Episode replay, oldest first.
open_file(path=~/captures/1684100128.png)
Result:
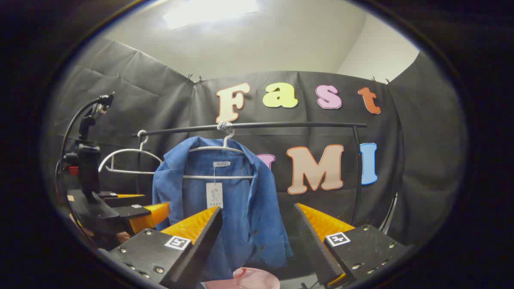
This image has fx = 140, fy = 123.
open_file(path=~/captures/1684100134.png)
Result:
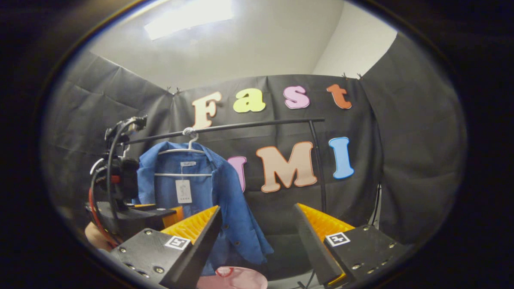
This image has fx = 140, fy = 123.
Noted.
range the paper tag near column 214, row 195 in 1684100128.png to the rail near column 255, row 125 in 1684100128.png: 0.28 m
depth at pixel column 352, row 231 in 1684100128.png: 0.06 m
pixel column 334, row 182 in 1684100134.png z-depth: 0.76 m
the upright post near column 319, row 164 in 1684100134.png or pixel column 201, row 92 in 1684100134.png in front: the upright post near column 319, row 164 in 1684100134.png
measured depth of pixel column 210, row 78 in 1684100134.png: 1.99 m
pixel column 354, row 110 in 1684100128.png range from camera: 0.80 m
